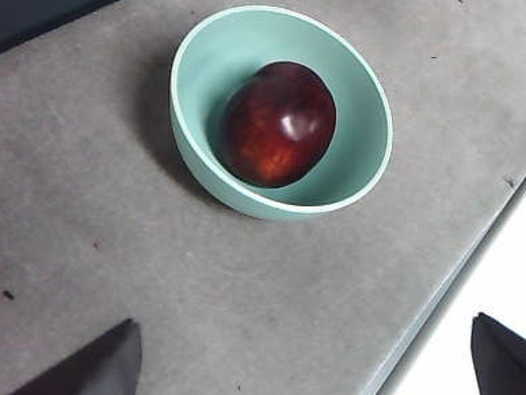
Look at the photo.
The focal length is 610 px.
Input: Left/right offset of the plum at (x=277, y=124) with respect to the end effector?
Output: Should be 0.017 meters to the left.
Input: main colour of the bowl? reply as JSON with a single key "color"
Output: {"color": "mint green"}
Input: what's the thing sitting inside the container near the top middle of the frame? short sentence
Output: It looks like a plum.
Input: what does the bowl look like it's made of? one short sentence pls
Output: The bowl looks like it's made of plastic.
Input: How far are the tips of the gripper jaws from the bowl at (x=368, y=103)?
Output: The fingertips are 0.237 meters from the bowl at (x=368, y=103).
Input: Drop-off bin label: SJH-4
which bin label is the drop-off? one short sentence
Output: The drop-off bin label is SJH-4.
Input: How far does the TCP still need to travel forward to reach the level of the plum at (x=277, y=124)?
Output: 0.194 meters more.
